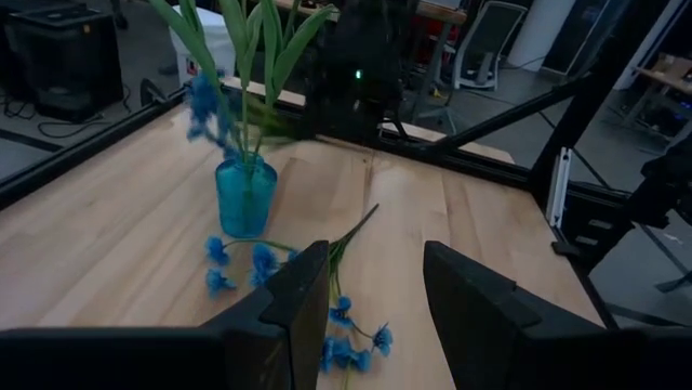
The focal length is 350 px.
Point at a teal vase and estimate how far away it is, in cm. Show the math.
Pixel: (245, 179)
Edges: (218, 199), (273, 194)
Apparent size = sqrt((273 - 218)**2 + (199 - 194)**2) = 55 px
Physical size ~ 6.2 cm
Distance = focal length * physical size / apparent size = 350 * 6.2 / 55 = 39.5 cm
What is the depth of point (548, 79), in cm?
518.2
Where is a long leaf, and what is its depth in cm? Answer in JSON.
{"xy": [287, 60], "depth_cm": 29.5}
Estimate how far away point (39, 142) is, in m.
1.769
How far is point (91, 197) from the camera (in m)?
0.426
